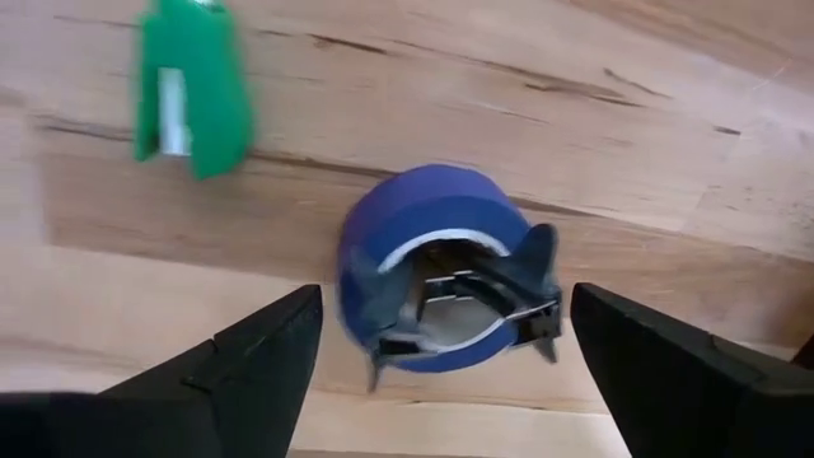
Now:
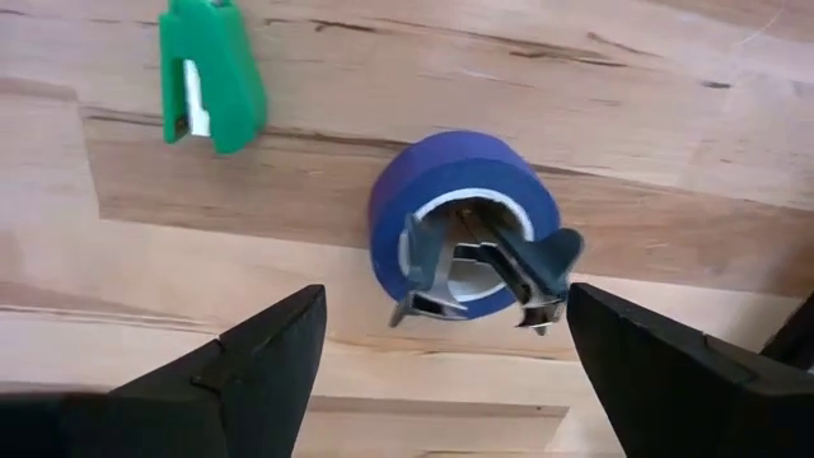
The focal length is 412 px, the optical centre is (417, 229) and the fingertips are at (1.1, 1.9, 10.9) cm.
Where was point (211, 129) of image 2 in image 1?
[192, 148]
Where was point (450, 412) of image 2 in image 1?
out of view
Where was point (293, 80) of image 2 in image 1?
[285, 99]
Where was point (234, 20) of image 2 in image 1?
[228, 29]
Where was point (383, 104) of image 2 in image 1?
[382, 131]
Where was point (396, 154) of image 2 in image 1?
[376, 184]
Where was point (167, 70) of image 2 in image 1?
[148, 79]
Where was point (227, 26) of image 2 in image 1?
[219, 34]
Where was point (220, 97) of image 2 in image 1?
[205, 113]
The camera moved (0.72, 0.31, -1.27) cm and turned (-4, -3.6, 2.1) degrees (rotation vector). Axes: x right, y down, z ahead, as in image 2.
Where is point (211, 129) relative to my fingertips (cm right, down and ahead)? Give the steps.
Same point in image 1: (192, 148)
Lens distortion: small
Corrected for the turn = (192, 148) rotated by (4, 3.6, -2.1) degrees = (218, 129)
Disparity in x = 218 − 211 = 7 px, too small to triangulate
Depth by eye ≈ 11.2 cm
Right of the camera = (x − centre x) × depth ÷ focal length = (211 − 417) × 11.2 ÷ 412 = -5.6 cm
Down from the camera = (y − centre y) × depth ÷ focal length = (129 − 229) × 11.2 ÷ 412 = -2.7 cm
From the fingertips = (right, down, depth) − fingertips = (-5.6, -2.7, 11.2) − (1.1, 1.9, 10.9) = (-6.7, -4.6, 0.3) cm
Between the fingers? no
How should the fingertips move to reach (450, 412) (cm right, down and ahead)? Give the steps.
Same point in image 1: out of view, so can't triangulate
Depth by eye ≈ 21.8 cm
Right of the camera = (x − centre x) × depth ÷ focal length = (450 − 417) × 21.8 ÷ 412 = 1.7 cm
Down from the camera = (y − centre y) × depth ÷ focal length = (412 − 229) × 21.8 ÷ 412 = 9.7 cm
From the fingertips = (right, down, depth) − fingertips = (1.7, 9.7, 21.8) − (1.1, 1.9, 10.9) = (0.6, 7.8, 10.9) cm
Between the fingers? no
